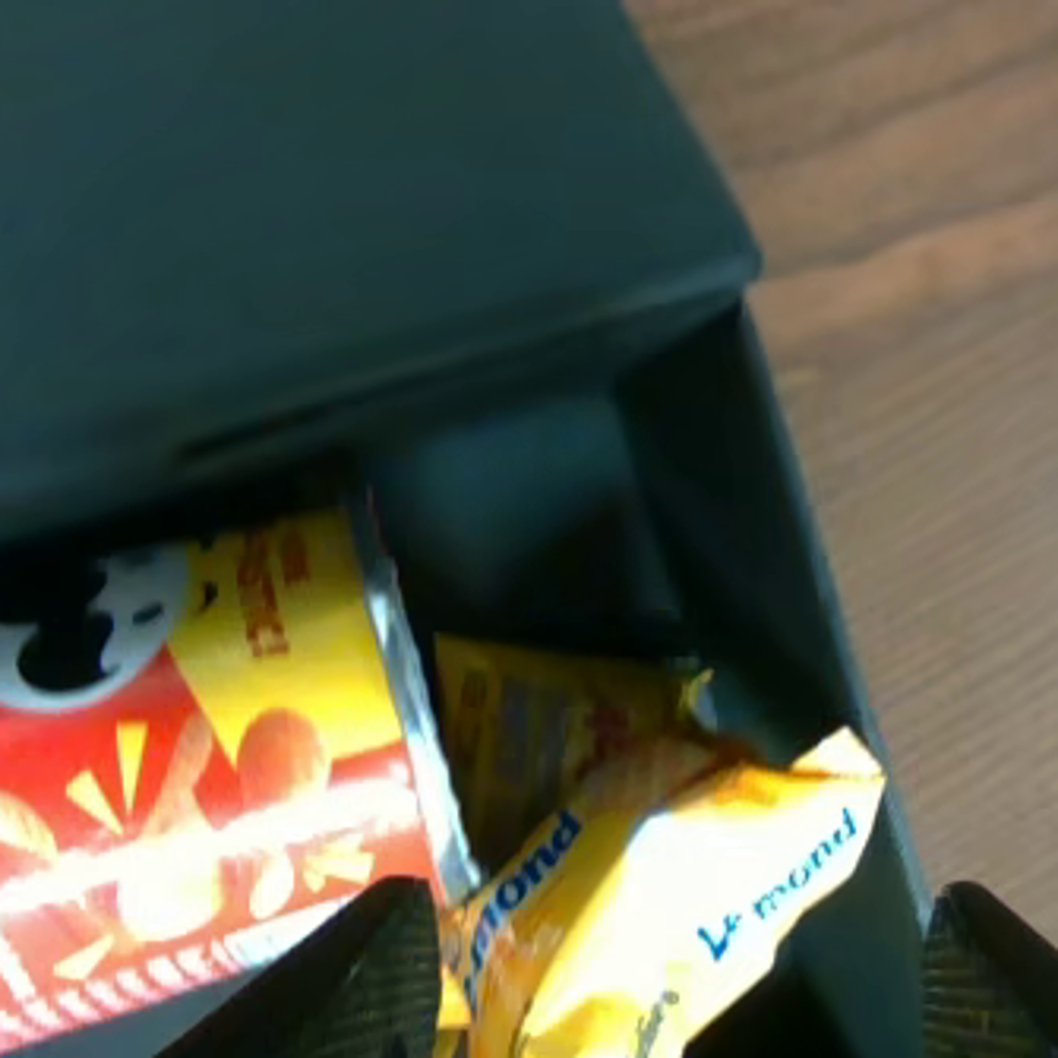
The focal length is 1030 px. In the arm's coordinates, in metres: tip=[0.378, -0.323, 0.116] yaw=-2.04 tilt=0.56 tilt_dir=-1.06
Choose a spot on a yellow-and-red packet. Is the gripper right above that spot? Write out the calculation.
Yellow-and-red packet: at (607, 945)
Spot straight below the gripper: (536, 797)
Gap right in the picture ≈ 0.006 m
Gap up in the picture ≈ -0.016 m
Picture right, in the arm's axes = (cos(yaw), sin(yaw)) = (cos(-2.04), sin(-2.04)) = (-0.452, -0.892)
Picture up, in the arm's axes = (-sin(yaw), cos(yaw)) = (0.892, -0.452)
Move = gap right * picture right + gap up * picture up = 0.006 * (-0.452, -0.892) + (-0.016) * (0.892, -0.452) = (-0.017, 0.002) m
Goal = tip + move = (0.378, -0.323) + (-0.017, 0.002) = (0.361, -0.321) m
Distance to move = sqrt((-0.017)^2 + 0.002^2) = 0.017 m
Lined up (within 0.02 m)? 0.017 < 0.02, so yes
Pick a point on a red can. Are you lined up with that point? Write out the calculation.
Red can: at (39, 791)
Spot straight below the gripper: (536, 797)
Gap right in the picture ≈ -0.064 m
Gap up in the picture ≈ 0.006 m
Picture right, in the arm's axes = (cos(yaw), sin(yaw)) = (cos(-2.04), sin(-2.04)) = (-0.452, -0.892)
Picture up, in the arm's axes = (-sin(yaw), cos(yaw)) = (0.892, -0.452)
Move = gap right * picture right + gap up * picture up = -0.064 * (-0.452, -0.892) + 0.006 * (0.892, -0.452) = (0.034, 0.054) m
Goal = tip + move = (0.378, -0.323) + (0.034, 0.054) = (0.412, -0.269) m
Distance to move = sqrt(0.034^2 + 0.054^2) = 0.064 m
Lined up (within 0.02 m)? 0.064 >= 0.02, so no
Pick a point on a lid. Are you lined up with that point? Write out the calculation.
Lid: at (67, 235)
Spot straight below the gripper: (536, 797)
Gap right in the picture ≈ -0.061 m
Gap up in the picture ≈ 0.074 m
Picture right, in the arm's axes = (cos(yaw), sin(yaw)) = (cos(-2.04), sin(-2.04)) = (-0.452, -0.892)
Picture up, in the arm's axes = (-sin(yaw), cos(yaw)) = (0.892, -0.452)
Move = gap right * picture right + gap up * picture up = -0.061 * (-0.452, -0.892) + 0.074 * (0.892, -0.452) = (0.094, 0.021) m
Goal = tip + move = (0.378, -0.323) + (0.094, 0.021) = (0.472, -0.302) m
Distance to move = sqrt(0.094^2 + 0.021^2) = 0.096 m
Lined up (within 0.02 m)? 0.096 >= 0.02, so no
